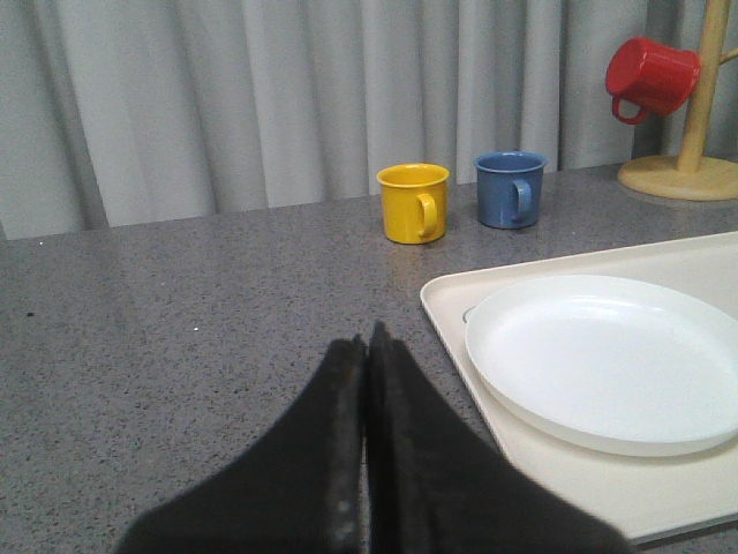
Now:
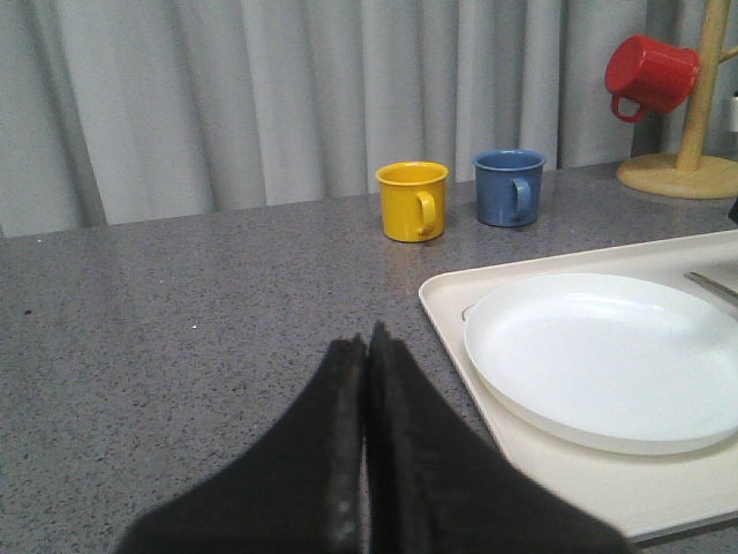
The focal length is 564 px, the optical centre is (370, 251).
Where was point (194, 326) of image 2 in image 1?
[196, 328]
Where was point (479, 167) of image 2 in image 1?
[479, 169]
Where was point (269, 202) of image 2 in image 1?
[270, 204]
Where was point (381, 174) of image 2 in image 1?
[381, 176]
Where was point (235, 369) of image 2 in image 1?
[237, 371]
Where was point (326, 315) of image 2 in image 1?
[328, 317]
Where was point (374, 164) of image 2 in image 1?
[375, 166]
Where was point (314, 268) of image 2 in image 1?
[315, 270]
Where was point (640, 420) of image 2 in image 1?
[641, 422]
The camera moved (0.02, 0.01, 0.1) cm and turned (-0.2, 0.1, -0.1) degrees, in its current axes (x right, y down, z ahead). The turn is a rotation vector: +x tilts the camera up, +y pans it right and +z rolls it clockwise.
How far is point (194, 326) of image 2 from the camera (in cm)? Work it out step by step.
Same point in image 1: (196, 328)
Lens distortion: small
With the camera's turn undone = (196, 328) rotated by (0.2, -0.1, 0.1) degrees = (195, 326)
Shift in x = 195 - 194 = 1 px, too small to triangulate
Depth by eye ≈ 47.9 cm
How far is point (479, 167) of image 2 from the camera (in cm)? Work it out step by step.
Same point in image 1: (479, 169)
Lens distortion: small
With the camera's turn undone = (479, 169) rotated by (0.2, -0.1, 0.1) degrees = (478, 167)
Shift in x = 478 - 479 = -1 px, too small to triangulate
Depth by eye ≈ 62.9 cm
